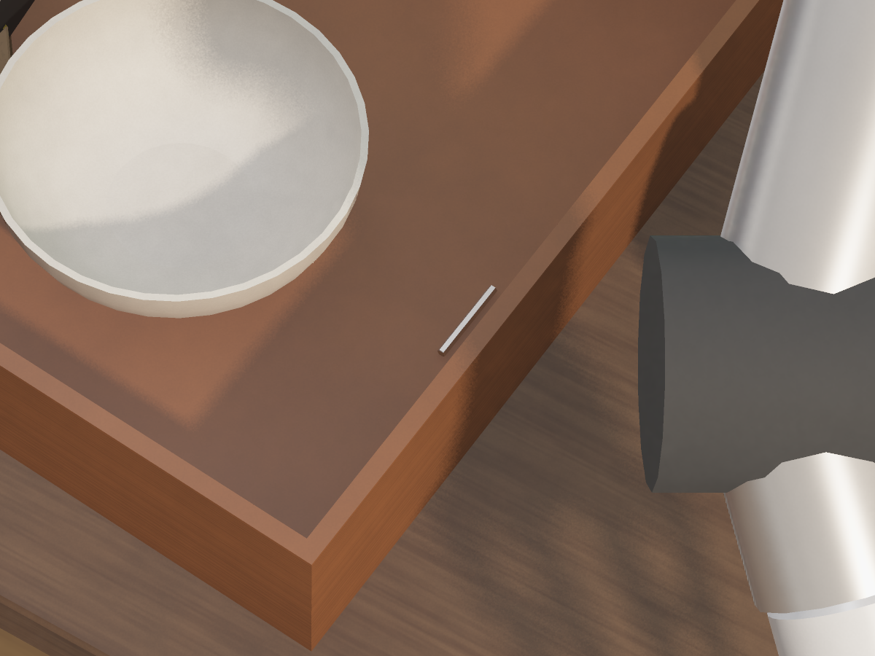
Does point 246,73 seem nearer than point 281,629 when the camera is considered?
No

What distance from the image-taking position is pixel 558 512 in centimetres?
124.5

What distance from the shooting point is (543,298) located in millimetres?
1234

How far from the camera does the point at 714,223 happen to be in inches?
51.79

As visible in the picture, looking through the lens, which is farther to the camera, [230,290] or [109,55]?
[109,55]

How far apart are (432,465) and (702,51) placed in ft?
0.659

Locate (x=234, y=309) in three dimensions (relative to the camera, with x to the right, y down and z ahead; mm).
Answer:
(-82, -8, 1283)

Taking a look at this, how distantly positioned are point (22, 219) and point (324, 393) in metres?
0.139

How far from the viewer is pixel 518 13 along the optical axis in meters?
1.362

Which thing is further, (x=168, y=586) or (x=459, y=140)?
(x=459, y=140)

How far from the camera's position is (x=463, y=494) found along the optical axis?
124.7 cm

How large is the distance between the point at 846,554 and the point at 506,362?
1.022 feet

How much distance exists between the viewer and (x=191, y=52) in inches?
51.84

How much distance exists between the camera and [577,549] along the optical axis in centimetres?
123.7

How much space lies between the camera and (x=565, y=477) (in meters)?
1.253

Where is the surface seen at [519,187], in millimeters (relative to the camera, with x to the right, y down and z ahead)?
(34, -58, 1317)

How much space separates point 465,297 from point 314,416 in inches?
3.25

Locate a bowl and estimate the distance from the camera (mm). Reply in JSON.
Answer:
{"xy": [179, 151], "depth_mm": 1316}
